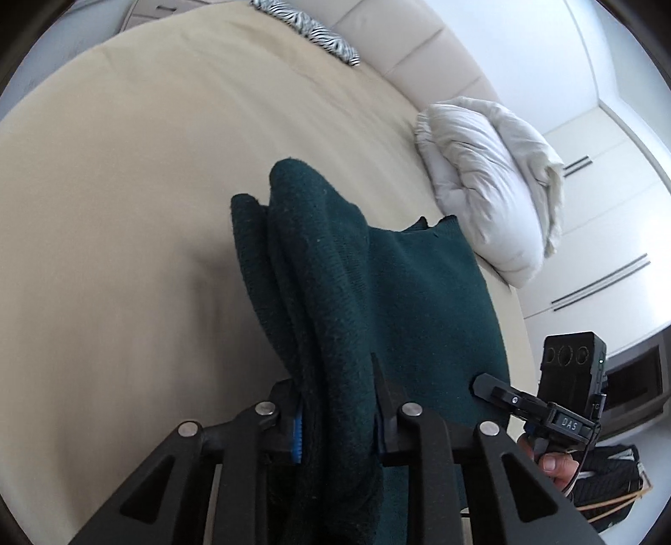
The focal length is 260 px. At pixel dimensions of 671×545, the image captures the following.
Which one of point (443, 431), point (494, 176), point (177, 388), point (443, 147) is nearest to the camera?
point (443, 431)

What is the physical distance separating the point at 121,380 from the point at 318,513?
118 mm

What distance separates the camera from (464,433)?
6.2cm

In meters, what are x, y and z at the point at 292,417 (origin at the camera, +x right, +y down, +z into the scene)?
(-0.014, 0.046, 0.073)

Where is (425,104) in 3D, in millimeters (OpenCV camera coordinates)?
(600, -1149, 1413)

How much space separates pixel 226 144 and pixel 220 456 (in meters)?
0.255

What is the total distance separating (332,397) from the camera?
7.5 centimetres

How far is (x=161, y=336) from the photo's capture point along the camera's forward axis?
4.82 inches

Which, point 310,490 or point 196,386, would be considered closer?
point 310,490

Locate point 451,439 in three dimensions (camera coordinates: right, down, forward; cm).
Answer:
(3.5, 4.9, 6.0)

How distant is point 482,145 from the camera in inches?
23.09

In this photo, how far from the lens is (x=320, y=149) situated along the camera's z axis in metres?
0.337

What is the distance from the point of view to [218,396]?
13.0cm

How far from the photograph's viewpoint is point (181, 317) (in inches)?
5.37

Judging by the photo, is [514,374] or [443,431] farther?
[514,374]

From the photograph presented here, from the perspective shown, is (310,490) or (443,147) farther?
(443,147)

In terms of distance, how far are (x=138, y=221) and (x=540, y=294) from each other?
87.96 inches

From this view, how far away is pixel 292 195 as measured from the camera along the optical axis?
0.294 ft

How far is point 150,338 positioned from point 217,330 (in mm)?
44

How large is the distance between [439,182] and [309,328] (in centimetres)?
76.8

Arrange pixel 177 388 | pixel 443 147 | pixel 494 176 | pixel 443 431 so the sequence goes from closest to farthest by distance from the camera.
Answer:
pixel 443 431
pixel 177 388
pixel 494 176
pixel 443 147

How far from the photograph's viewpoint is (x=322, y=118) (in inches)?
15.72

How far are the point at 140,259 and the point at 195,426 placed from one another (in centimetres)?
11.9
